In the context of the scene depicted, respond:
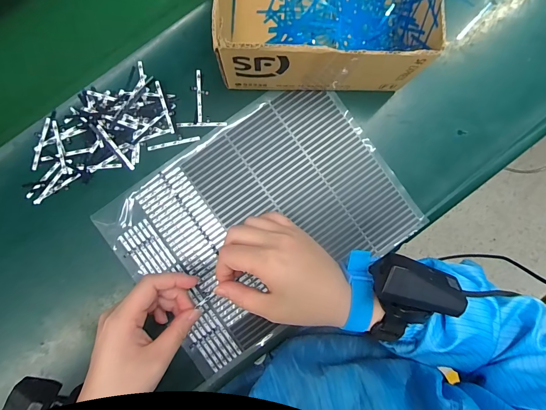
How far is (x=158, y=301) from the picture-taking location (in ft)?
1.056

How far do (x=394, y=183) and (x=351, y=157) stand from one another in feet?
0.189

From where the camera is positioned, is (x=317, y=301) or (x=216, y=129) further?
(x=216, y=129)

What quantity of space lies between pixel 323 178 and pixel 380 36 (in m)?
0.174

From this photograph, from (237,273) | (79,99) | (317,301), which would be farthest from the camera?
(79,99)

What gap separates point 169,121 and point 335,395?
320 mm

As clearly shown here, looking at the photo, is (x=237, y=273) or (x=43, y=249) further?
(x=43, y=249)

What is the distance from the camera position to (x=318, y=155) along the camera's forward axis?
38.1 centimetres

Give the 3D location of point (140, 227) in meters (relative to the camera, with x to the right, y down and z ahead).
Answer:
(-0.149, 0.025, 0.369)

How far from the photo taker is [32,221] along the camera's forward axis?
1.249 ft

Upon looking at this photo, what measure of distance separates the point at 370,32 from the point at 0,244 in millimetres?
489

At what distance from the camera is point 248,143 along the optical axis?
0.379 metres

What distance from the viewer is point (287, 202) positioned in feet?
1.244

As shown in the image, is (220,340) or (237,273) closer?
(237,273)

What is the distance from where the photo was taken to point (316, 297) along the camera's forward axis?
0.878ft

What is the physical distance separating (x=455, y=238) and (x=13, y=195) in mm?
1212

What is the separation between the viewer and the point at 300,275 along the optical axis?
10.48 inches

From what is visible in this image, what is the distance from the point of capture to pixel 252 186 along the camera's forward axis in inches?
14.84

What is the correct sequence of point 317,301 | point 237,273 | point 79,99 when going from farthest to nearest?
point 79,99 > point 237,273 > point 317,301

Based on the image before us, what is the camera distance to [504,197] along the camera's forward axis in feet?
3.738

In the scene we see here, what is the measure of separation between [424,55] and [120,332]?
348 mm

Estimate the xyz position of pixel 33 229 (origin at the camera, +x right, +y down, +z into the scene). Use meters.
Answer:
(-0.280, 0.028, 0.384)

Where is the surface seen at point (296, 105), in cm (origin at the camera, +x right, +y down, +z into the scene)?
(2.8, -11.5, 38.1)
